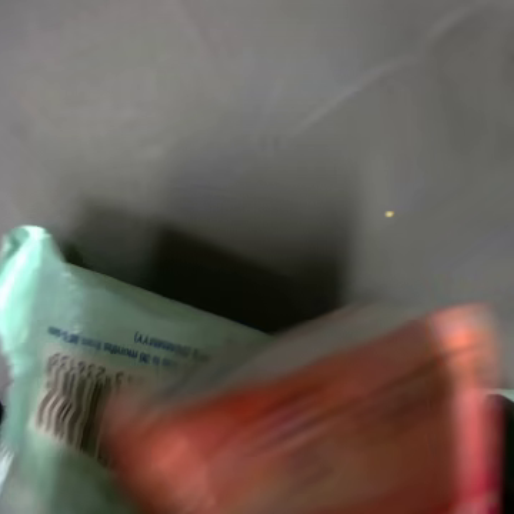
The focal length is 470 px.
1. Which way, and how far, should the hand shift sideways to be centered on the barcode label seen at (82, 383), in mm?
29 mm left
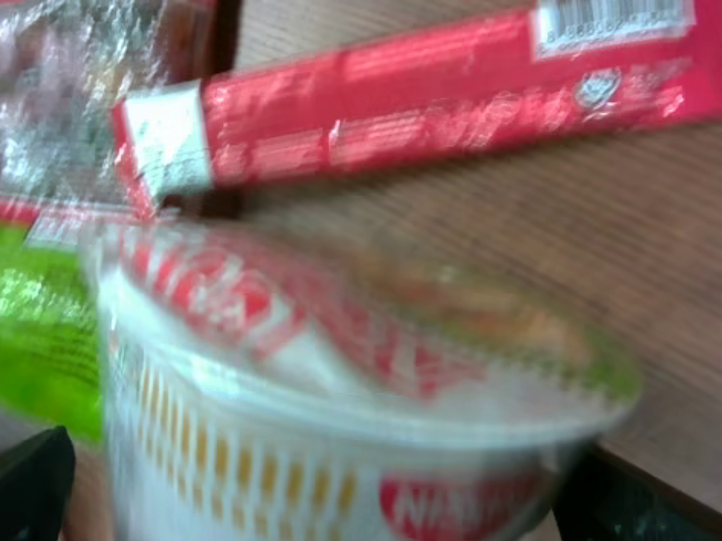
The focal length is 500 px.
2. Which way, and how far, should the hand shift sideways to be centered on the barcode seen at (578, 23), in mm?
60 mm right
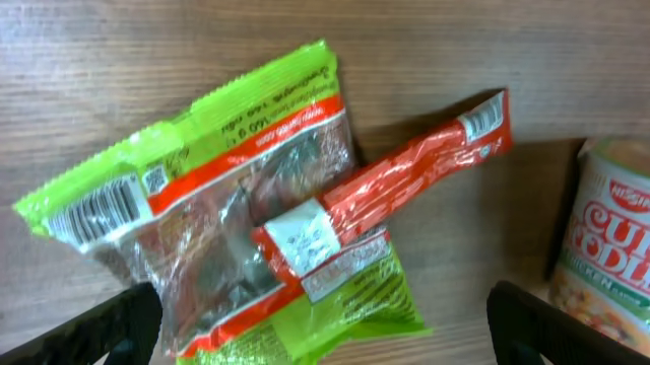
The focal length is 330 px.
3. Which way, and how far, should the hand shift sideways to be centered on the barcode label seen at (481, 121), in mm?
77 mm right
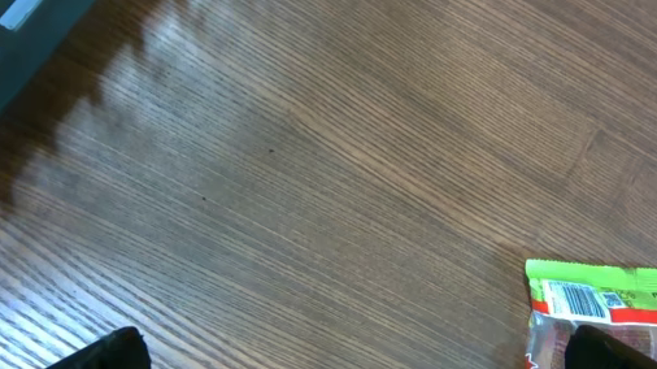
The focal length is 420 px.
4. Which way, and how far, should the hand shift sideways to be centered on the barcode label seen at (573, 299), in mm?
130 mm right
